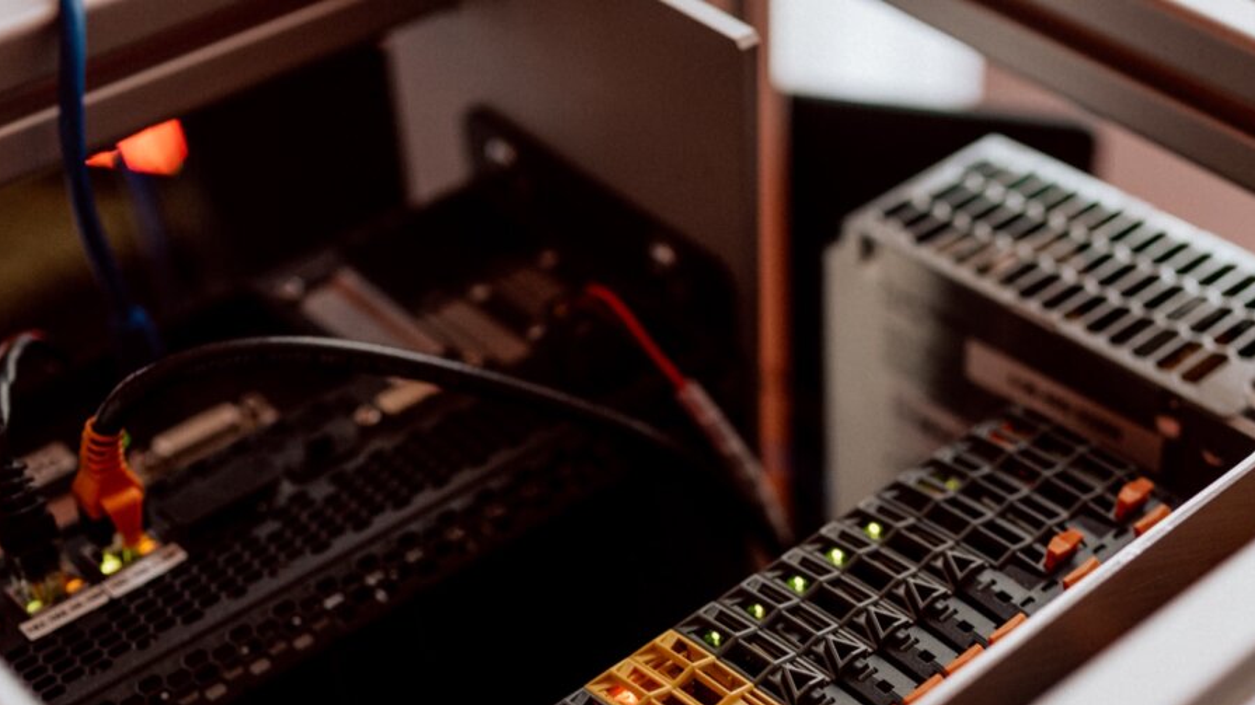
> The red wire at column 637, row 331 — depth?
66.4 centimetres
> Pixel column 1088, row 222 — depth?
68.4 centimetres
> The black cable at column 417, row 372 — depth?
60.1 centimetres
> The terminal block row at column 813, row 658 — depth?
54.9 centimetres
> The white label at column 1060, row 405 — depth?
64.7 centimetres
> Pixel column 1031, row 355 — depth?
65.4 centimetres
